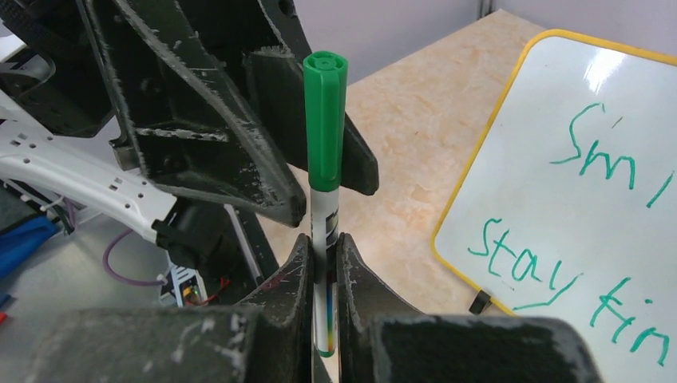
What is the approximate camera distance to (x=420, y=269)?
0.467m

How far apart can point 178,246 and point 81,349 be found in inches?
16.65

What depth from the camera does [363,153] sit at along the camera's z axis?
118mm

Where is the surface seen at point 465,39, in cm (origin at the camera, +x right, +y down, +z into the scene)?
(27.8, -34.0, 75.5)

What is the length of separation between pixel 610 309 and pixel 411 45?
0.678 metres

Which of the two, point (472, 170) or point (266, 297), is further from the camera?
point (472, 170)

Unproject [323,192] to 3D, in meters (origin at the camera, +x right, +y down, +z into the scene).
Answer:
(-0.005, 0.000, 0.113)

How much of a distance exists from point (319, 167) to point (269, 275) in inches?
17.29

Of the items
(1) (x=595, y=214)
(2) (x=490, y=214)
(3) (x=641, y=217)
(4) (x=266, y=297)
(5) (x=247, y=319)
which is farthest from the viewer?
(2) (x=490, y=214)

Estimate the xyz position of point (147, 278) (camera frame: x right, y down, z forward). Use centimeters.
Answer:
(-30.9, 13.7, 55.2)

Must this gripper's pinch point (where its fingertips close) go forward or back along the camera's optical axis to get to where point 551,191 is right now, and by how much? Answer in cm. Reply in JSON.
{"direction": "forward", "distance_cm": 18.7}

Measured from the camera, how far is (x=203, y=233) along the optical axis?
0.428 m

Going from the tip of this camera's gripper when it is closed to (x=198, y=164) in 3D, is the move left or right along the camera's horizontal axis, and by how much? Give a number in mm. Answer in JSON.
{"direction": "left", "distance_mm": 50}

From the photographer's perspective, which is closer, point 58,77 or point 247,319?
point 247,319

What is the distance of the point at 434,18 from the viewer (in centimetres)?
79.2

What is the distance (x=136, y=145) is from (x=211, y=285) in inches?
16.64

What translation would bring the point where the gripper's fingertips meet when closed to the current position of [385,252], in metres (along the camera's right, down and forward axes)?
(0.070, 0.063, 0.345)

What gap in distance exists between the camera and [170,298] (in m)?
0.520

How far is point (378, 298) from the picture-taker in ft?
0.260

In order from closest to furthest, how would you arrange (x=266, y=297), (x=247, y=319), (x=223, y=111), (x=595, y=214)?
(x=247, y=319)
(x=266, y=297)
(x=223, y=111)
(x=595, y=214)

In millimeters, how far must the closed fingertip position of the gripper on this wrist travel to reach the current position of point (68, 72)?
186

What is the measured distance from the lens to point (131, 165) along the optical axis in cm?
14.2

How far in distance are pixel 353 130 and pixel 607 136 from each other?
0.959 ft

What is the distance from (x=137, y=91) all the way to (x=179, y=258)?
1.153ft

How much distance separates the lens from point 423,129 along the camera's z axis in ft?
2.033

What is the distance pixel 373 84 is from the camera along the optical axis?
728 millimetres

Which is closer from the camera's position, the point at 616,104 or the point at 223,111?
the point at 223,111
